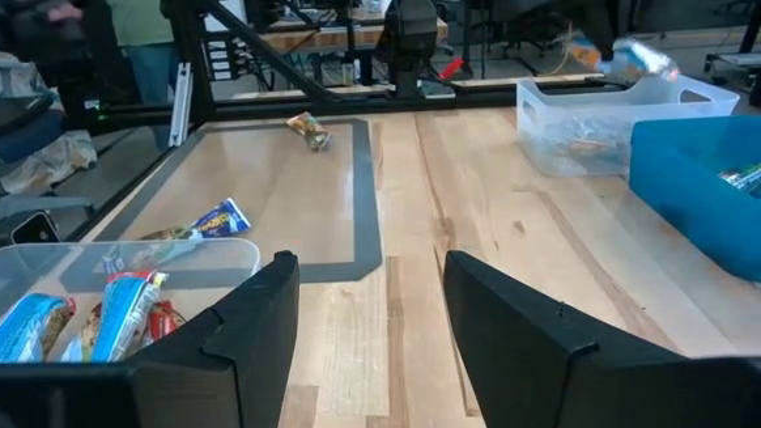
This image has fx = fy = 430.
How far in the gripper's pointing direction does the teal bin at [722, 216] lie beyond the fingertips?
Answer: 20.4 cm forward.
Which side would I find the teal bin on relative to my fingers, left or right?
Answer: I'm going with right.
